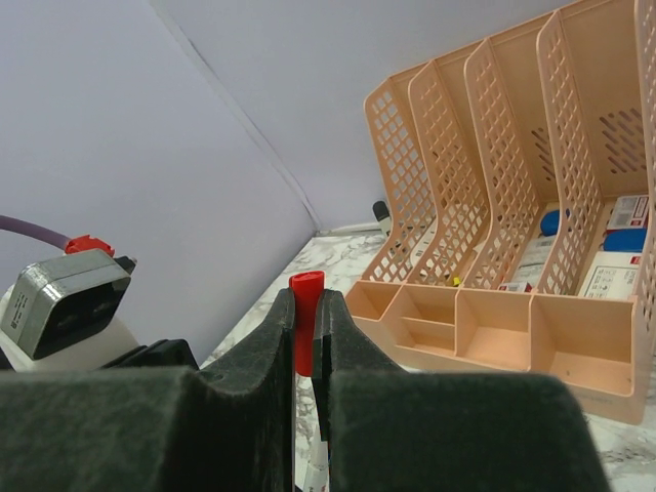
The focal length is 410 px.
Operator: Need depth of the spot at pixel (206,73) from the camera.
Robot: ~32.8 in
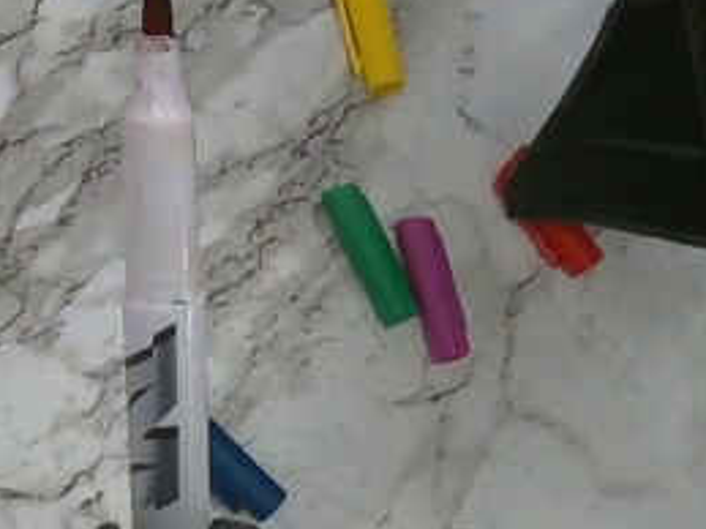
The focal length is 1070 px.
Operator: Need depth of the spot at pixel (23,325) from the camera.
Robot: ~10.8 in
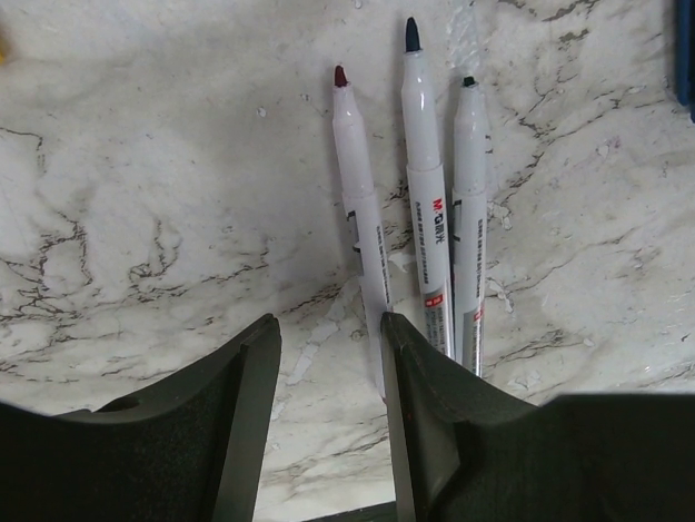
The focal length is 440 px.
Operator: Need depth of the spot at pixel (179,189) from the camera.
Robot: ~4.9 in
